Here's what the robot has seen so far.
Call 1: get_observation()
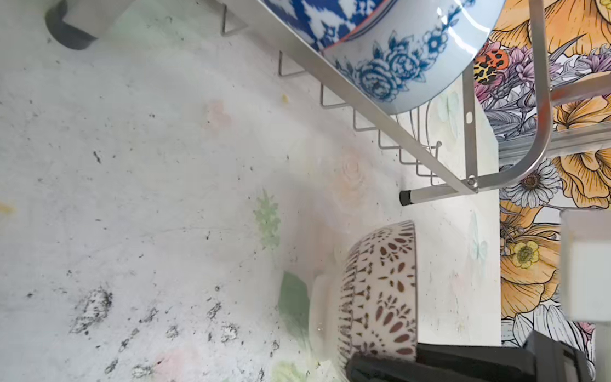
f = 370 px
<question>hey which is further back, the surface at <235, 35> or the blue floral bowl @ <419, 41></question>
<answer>The surface at <235, 35>.</answer>
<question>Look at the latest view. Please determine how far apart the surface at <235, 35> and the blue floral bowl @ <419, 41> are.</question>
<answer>About 122 millimetres.</answer>
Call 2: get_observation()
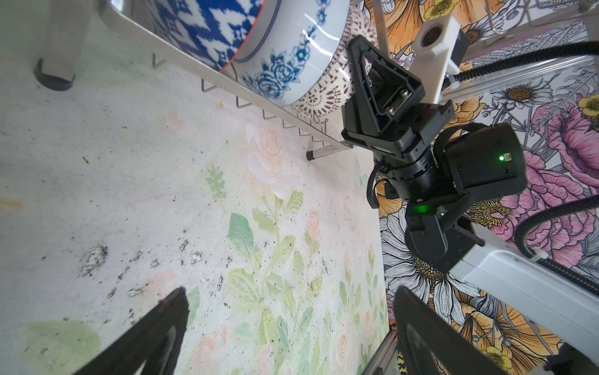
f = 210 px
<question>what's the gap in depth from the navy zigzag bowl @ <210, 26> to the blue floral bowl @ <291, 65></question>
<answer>About 42 millimetres.</answer>
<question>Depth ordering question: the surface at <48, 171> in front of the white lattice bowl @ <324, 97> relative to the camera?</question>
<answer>Yes.</answer>
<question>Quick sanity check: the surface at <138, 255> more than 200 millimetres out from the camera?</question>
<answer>No.</answer>
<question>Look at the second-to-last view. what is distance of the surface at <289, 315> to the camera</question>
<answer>About 247 millimetres.</answer>
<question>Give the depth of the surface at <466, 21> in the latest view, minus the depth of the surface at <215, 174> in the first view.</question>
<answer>284 millimetres.</answer>
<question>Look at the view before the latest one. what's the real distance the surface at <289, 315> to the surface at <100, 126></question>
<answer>About 145 millimetres.</answer>
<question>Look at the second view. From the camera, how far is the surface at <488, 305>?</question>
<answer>About 594 millimetres.</answer>
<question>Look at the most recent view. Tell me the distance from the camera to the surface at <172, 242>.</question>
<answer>About 175 millimetres.</answer>
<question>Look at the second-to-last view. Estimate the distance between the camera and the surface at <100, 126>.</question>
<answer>About 181 millimetres.</answer>
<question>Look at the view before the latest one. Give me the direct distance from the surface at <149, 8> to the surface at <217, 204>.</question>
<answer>About 96 millimetres.</answer>
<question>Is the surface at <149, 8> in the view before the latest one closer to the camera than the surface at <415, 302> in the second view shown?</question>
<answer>No.</answer>
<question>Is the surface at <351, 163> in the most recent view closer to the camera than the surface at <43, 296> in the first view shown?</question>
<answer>No.</answer>
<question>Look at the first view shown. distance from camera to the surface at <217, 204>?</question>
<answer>About 219 millimetres.</answer>
